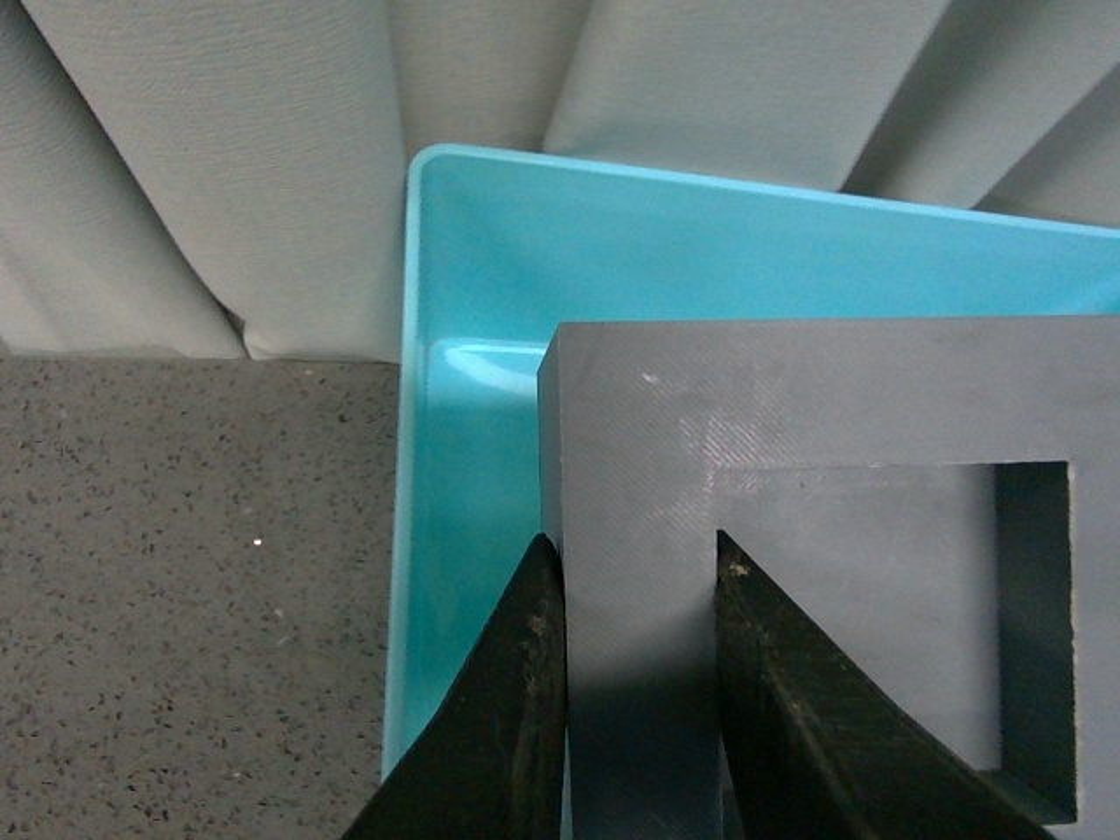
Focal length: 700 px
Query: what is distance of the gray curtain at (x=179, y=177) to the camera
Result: 176 millimetres
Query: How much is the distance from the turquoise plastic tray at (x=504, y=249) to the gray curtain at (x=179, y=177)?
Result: 109 millimetres
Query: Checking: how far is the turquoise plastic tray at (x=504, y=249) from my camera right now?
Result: 254 millimetres
